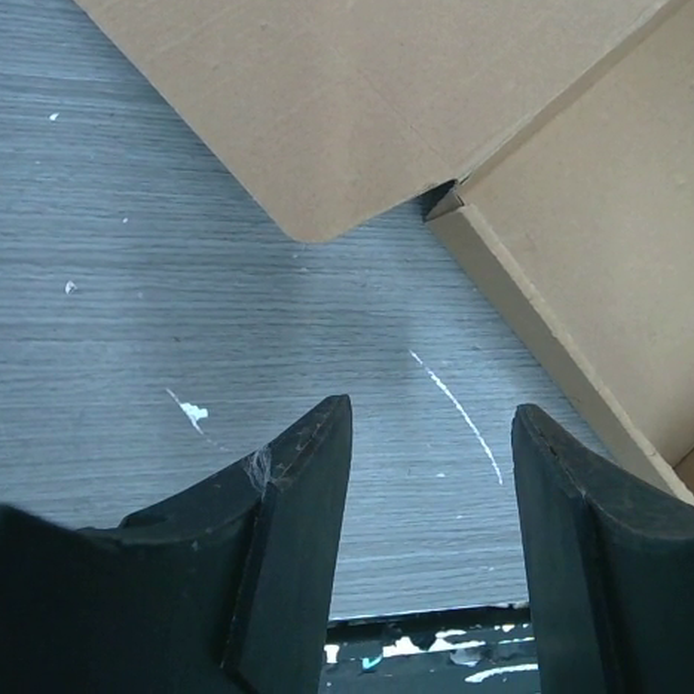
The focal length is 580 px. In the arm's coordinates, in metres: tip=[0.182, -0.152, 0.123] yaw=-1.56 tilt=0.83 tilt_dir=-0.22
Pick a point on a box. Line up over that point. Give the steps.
Box: at (676, 155)
Where the gripper would land: (366, 357)
Error right in the picture ≈ 0.149 m
Error up in the picture ≈ 0.096 m
Picture right, in the arm's axes = (cos(yaw), sin(yaw)) = (cos(-1.56), sin(-1.56)) = (0.011, -1.000)
Picture up, in the arm's axes = (-sin(yaw), cos(yaw)) = (1.000, 0.011)
Move = error right × picture right + error up × picture up = 0.149 × (0.011, -1.000) + 0.096 × (1.000, 0.011) = (0.098, -0.148) m
Target = tip + move = (0.182, -0.152) + (0.098, -0.148) = (0.280, -0.300) m
Length of the move = √(0.098² + (-0.148)²) = 0.178 m
Lined up before moving (within 0.02 m)? 0.178 ≥ 0.02, so no
